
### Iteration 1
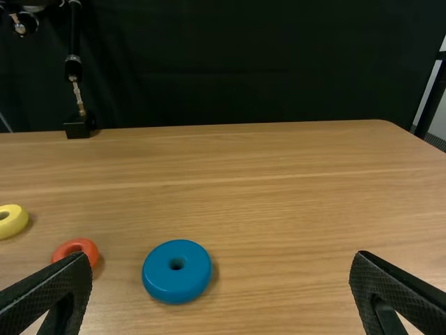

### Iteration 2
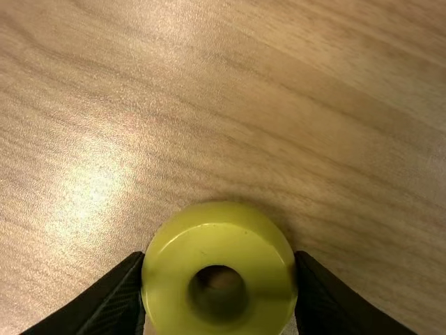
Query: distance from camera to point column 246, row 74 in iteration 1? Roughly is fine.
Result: From where the picture was taken, point column 246, row 74 in iteration 1 is about 67 centimetres away.
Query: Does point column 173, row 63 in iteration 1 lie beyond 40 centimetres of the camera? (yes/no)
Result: yes
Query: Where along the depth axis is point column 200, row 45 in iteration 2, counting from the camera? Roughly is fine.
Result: The range from the camera to point column 200, row 45 in iteration 2 is 9 centimetres.
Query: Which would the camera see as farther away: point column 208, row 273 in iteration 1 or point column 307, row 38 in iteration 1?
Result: Of point column 208, row 273 in iteration 1 and point column 307, row 38 in iteration 1, the one sitting further away is point column 307, row 38 in iteration 1.
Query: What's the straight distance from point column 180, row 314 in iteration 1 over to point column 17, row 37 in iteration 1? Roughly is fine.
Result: Measured in 3D, the distance from point column 180, row 314 in iteration 1 to point column 17, row 37 in iteration 1 is 69 centimetres.
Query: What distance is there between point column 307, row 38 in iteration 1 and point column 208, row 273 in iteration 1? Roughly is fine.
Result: Taking depth into account, point column 307, row 38 in iteration 1 and point column 208, row 273 in iteration 1 are 61 centimetres apart.
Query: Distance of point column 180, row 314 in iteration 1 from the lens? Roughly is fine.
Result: The camera sees point column 180, row 314 in iteration 1 at a depth of 24 centimetres.
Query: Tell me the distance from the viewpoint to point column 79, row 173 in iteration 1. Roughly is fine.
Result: Point column 79, row 173 in iteration 1 sits 44 centimetres from the camera.
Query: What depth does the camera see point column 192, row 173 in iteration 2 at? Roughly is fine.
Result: The picture puts point column 192, row 173 in iteration 2 at a depth of 9 centimetres.
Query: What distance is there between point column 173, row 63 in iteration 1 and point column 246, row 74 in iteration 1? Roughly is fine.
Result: The distance of point column 173, row 63 in iteration 1 from point column 246, row 74 in iteration 1 is about 18 centimetres.
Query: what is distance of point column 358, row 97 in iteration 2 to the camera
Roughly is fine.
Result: The camera is separated from point column 358, row 97 in iteration 2 by 9 centimetres.
